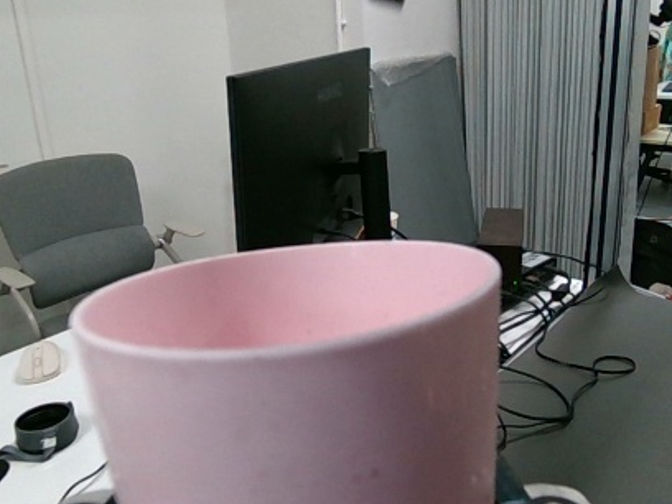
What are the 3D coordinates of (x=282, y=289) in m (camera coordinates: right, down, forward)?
(-0.012, 0.008, 0.145)

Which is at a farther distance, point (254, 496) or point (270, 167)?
point (270, 167)

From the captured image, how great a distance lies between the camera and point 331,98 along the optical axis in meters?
0.935

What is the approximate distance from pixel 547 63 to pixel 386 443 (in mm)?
2444

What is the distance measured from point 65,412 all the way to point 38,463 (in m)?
0.073

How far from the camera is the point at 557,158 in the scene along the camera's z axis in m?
2.380

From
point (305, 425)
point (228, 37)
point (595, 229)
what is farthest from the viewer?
point (228, 37)

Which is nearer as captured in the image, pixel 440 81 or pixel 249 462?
pixel 249 462

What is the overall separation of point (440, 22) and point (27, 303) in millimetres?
1757

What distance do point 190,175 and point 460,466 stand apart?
8.519 feet

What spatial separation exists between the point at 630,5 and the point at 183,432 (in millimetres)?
1177

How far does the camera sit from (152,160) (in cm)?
246.7

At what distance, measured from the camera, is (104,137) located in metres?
2.319

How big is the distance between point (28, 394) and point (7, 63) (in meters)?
1.444

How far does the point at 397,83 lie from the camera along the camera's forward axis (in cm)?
227.5

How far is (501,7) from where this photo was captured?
92.13 inches

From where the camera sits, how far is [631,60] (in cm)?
107.8

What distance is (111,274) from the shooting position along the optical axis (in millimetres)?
2114

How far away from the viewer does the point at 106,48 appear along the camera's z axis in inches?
89.06

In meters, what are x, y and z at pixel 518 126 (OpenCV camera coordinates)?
(0.713, -0.493, 2.445)

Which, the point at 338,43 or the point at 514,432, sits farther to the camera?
the point at 338,43

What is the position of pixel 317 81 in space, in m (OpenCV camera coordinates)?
(-0.025, -0.237, 0.883)

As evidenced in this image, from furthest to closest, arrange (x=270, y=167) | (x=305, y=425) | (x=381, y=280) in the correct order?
1. (x=270, y=167)
2. (x=381, y=280)
3. (x=305, y=425)
